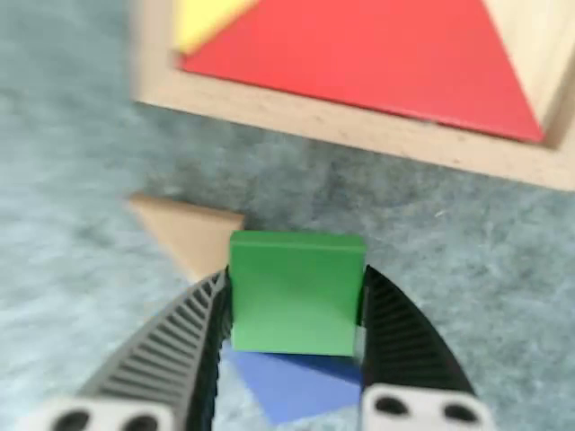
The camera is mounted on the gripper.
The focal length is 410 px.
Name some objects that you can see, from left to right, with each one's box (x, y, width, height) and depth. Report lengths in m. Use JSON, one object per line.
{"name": "tan wooden triangle block", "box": [129, 193, 115, 89], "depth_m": 0.123}
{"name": "wooden puzzle tray", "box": [132, 0, 443, 190], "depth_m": 0.103}
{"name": "yellow puzzle block", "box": [173, 0, 84, 54], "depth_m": 0.097}
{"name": "red triangle block", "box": [181, 0, 362, 141], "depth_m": 0.099}
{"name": "blue triangle block", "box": [226, 348, 135, 77], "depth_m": 0.146}

